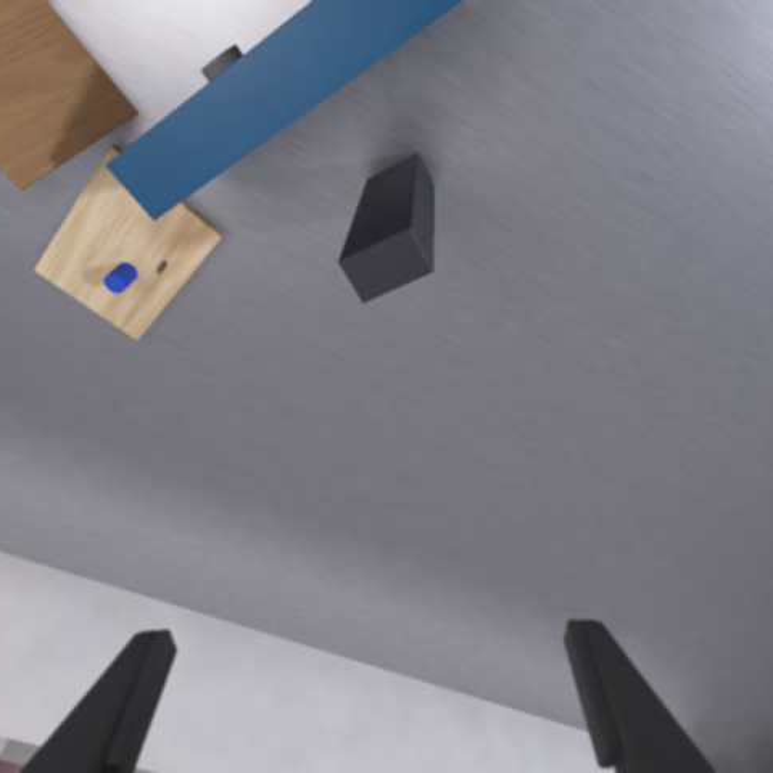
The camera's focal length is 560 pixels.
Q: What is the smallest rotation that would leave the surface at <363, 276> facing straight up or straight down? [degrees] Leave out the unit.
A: 0
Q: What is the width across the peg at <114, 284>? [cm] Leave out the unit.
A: 1.6
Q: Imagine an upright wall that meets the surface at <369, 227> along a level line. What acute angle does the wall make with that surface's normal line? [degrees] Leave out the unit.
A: 90
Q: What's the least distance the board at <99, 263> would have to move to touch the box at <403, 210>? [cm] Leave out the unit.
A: 12.0
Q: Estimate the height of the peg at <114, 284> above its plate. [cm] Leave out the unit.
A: 2.3
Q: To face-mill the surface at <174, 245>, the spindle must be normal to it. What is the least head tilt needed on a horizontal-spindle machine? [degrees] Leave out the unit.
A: 90
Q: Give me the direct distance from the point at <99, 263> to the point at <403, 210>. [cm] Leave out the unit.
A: 28.1
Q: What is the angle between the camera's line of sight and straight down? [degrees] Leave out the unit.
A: 36
